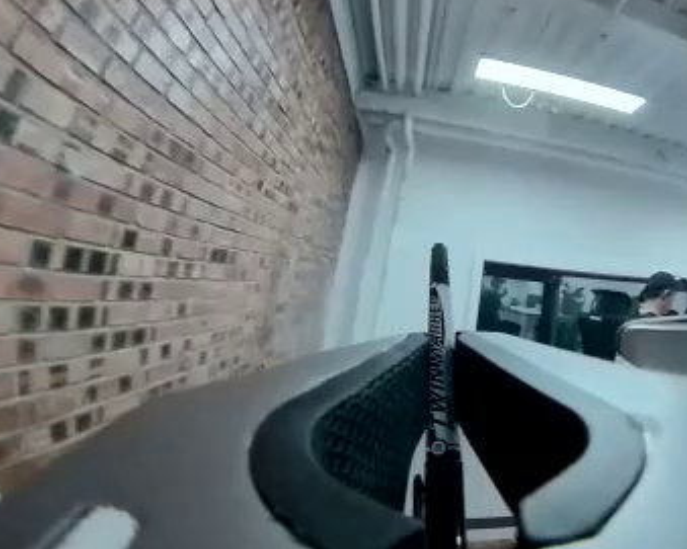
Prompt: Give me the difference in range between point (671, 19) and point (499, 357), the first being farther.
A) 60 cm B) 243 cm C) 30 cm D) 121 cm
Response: A

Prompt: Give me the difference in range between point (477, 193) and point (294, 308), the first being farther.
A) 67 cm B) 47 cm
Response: A

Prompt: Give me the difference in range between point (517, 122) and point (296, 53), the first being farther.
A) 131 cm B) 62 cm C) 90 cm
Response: C

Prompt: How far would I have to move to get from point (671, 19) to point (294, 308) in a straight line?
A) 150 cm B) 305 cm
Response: B

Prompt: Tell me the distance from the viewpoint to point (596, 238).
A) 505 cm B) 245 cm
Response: B

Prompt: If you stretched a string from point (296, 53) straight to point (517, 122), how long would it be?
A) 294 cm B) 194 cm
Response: B

